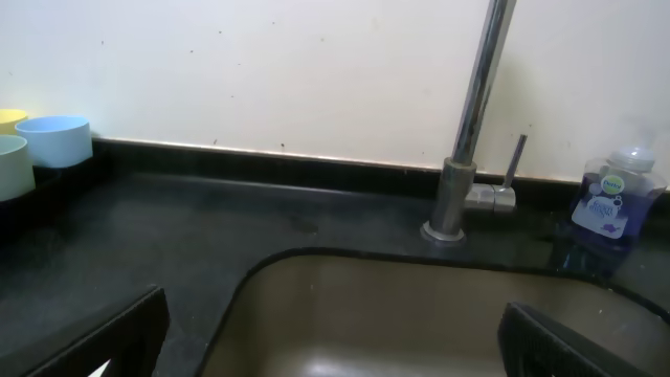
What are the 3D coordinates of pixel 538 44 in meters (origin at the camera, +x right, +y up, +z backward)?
(0.256, 0.184, -0.425)

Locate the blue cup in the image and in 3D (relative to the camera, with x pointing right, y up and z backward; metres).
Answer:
(52, 140), at (-0.345, 0.063, -0.418)

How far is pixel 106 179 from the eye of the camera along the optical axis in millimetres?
489

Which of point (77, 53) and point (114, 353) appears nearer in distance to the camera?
point (114, 353)

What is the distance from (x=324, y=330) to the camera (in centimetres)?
42.1

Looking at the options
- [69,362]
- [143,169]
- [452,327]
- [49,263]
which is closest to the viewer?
[69,362]

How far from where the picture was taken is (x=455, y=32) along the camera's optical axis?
1.379 ft

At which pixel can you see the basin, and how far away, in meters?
(367,313), 0.412 meters

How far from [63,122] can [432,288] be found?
0.538m

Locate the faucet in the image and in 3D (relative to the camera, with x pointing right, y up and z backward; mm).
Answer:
(471,125), at (148, 71, -366)

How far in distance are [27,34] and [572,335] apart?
639 mm

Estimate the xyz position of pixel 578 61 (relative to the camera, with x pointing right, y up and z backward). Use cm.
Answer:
(31.0, 16.6, -43.1)

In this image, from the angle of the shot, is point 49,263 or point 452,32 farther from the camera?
point 452,32

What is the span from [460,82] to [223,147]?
34.0 cm

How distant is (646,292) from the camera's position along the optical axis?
1.157 ft

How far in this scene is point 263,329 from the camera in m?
0.364

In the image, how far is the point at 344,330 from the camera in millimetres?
424

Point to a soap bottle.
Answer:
[611, 194]

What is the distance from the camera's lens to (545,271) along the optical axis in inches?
14.77

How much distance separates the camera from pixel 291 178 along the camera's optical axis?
49.9cm

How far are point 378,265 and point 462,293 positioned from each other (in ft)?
0.342
